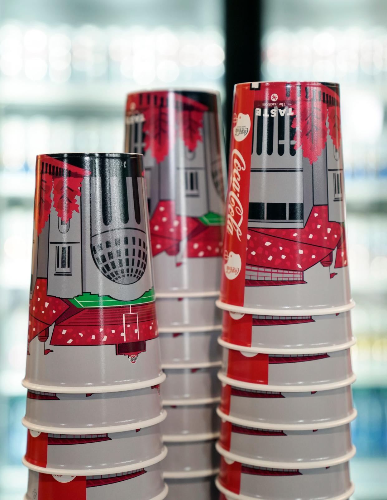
How much distance separates the camera from the upside-down cup at pixel (91,277), in centimeters? Tell me briefly.

Looks like 69.5 cm.

Estimate the camera's range to the spot at (160,254). [centimeters] Tell me briefly.

Estimated at 82.6 cm.

I'd like to know the distance between the upside-down cup at pixel (91,277) and the spot at (160,254). [centimeters] Tell me briefly.

Around 13.9 cm, point to point.

Camera distance of the spot at (227,279), in centimeters? Tell me briefly.

It's roughly 76.1 cm from the lens.

How far back from the lens is the spot at (256,164), in centimeters? Tell me briefly.

Looks like 73.6 cm.

depth from camera for the spot at (323,223)
[centimeters] Tell me briefly.

I'd estimate 73.2 cm.

Distance of the spot at (227,279) relative to the spot at (256,164), in centimeters? Tell me briefly.

Around 9.7 cm, point to point.

